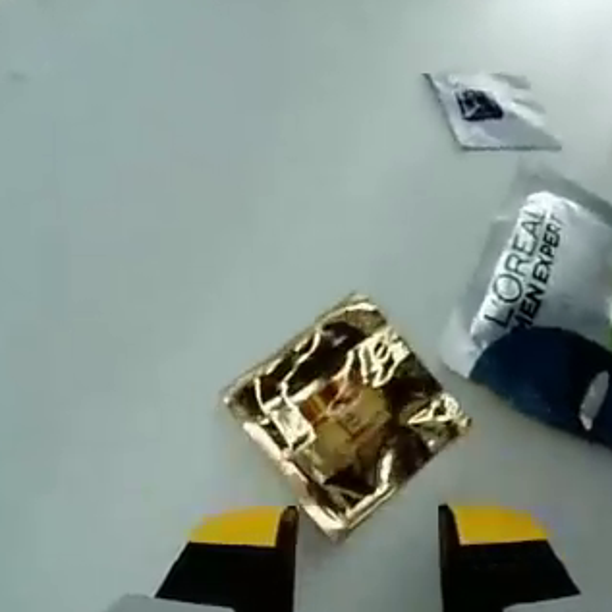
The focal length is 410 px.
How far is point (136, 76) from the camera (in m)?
0.191
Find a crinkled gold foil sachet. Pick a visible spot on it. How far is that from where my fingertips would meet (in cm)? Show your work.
Where the fingertips would meet: pixel (346, 490), depth ≈ 12.4 cm
Crinkled gold foil sachet: pixel (348, 416), depth ≈ 13.8 cm
Ahead = object depth - fingertip depth = 13.8 - 12.4 = 1.4 cm
Right of the fingertips ≈ 0.1 cm
Down from the fingertips ≈ -2.2 cm
Total distance = √(ahead² + right² + down²) = √(1.4² + 0.1² + (-2.2)²) = 2.6 cm
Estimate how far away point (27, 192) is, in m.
0.164
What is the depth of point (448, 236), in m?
0.161
